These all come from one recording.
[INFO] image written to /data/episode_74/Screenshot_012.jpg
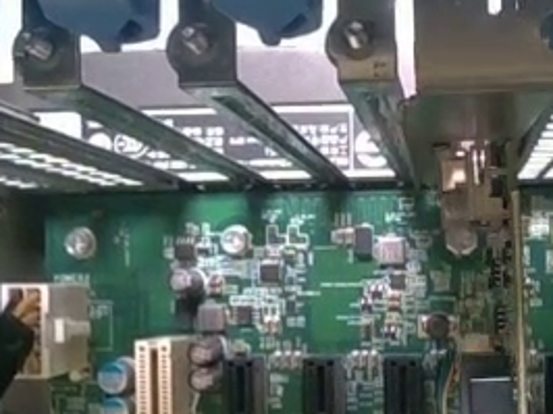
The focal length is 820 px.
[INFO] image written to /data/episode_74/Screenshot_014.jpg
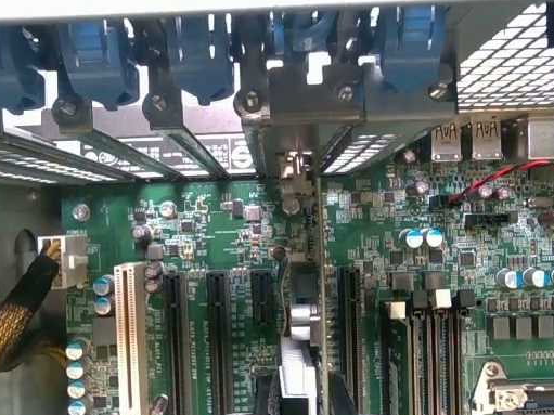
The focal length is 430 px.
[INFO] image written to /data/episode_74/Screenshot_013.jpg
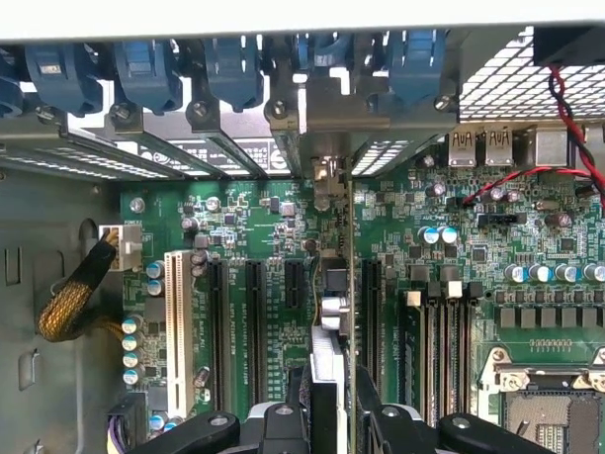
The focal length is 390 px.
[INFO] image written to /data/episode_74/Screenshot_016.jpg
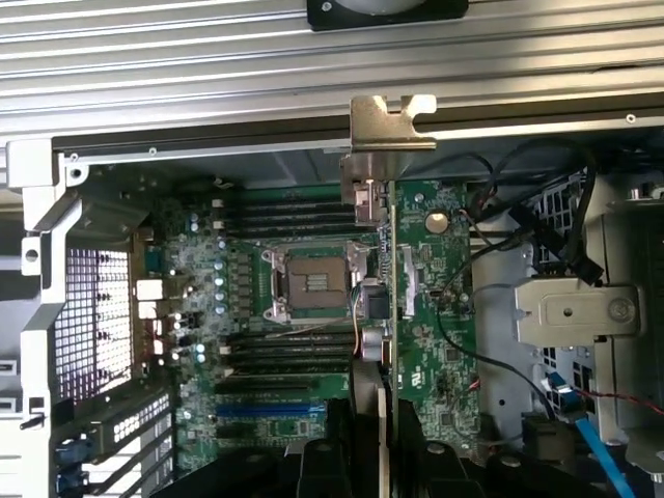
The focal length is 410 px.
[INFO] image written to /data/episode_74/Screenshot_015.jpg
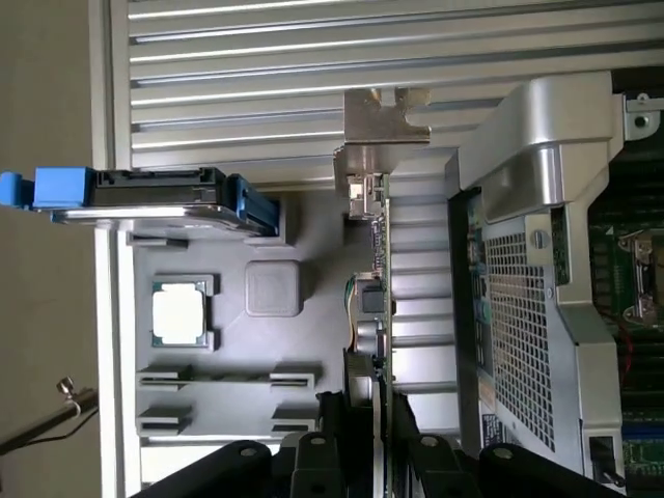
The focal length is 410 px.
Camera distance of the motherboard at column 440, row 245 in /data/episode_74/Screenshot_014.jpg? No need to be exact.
About 20 cm.

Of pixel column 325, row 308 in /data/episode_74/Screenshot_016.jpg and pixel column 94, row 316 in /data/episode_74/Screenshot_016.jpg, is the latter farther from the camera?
No.

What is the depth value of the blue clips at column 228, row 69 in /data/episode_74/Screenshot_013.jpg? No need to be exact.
About 9 cm.

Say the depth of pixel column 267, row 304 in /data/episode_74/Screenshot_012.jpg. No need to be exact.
About 22 cm.

